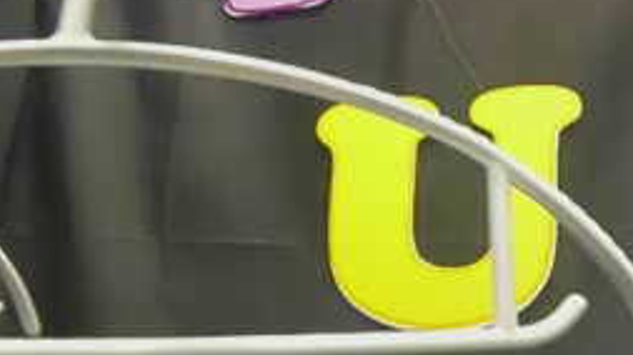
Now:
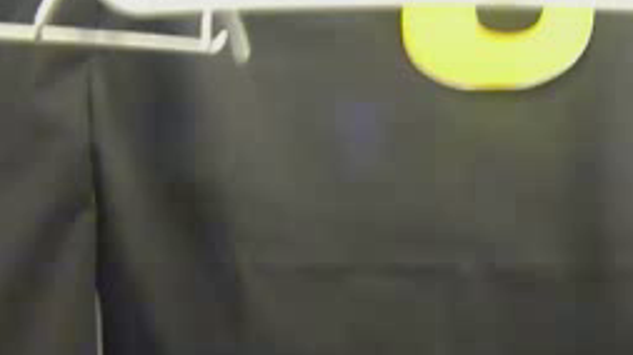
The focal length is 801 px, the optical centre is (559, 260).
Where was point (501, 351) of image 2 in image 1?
out of view
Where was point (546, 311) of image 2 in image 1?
out of view
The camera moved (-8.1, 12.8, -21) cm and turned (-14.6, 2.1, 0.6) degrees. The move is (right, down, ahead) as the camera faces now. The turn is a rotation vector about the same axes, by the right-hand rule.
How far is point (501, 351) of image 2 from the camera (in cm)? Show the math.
Same point in image 1: out of view, so can't triangulate
Depth ≈ 103.7 cm
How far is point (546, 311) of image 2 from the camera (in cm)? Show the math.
Same point in image 1: out of view, so can't triangulate
Depth ≈ 102.5 cm
